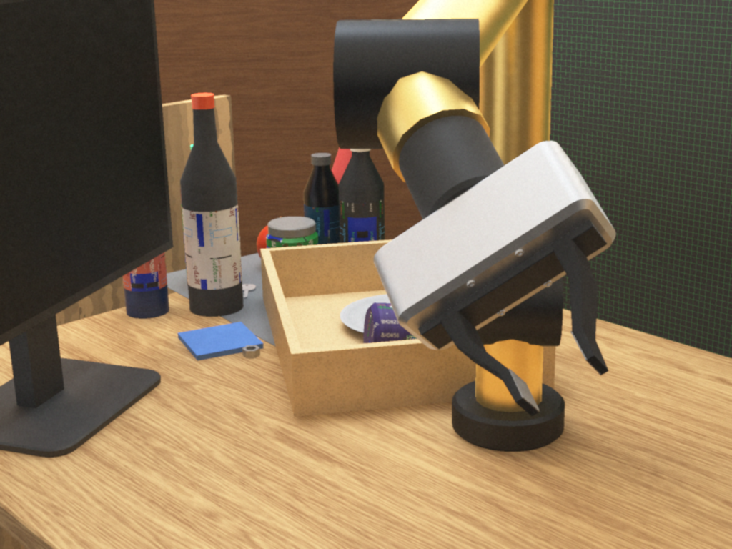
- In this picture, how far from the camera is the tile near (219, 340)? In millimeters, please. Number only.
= 1415
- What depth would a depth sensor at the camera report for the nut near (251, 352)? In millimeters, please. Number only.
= 1374
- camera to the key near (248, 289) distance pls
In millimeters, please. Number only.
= 1614
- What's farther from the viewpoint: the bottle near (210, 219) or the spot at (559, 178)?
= bottle near (210, 219)
